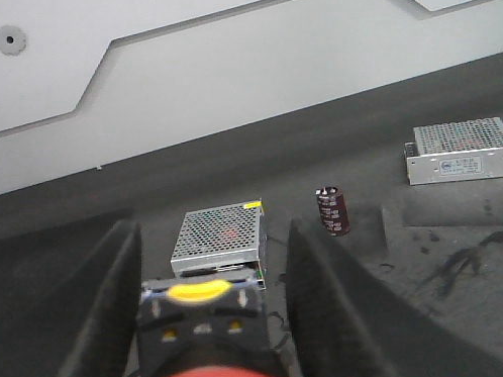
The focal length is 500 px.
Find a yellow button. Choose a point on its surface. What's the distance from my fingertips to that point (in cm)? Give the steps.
Where the fingertips would meet: pixel (215, 255), depth ≈ 12.0 cm
Yellow button: pixel (201, 291), depth ≈ 11.0 cm
Forward = object depth − fingertip depth = 11.0 − 12.0 = -1.0 cm
Right of the fingertips ≈ -0.3 cm
Down from the fingertips ≈ 0.5 cm
Straight-line distance = √(forward² + right² + down²) = √((-1.0)² + (-0.3)² + 0.5²) = 1.2 cm
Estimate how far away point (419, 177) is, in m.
0.628
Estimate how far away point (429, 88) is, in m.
0.959
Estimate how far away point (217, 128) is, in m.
1.029
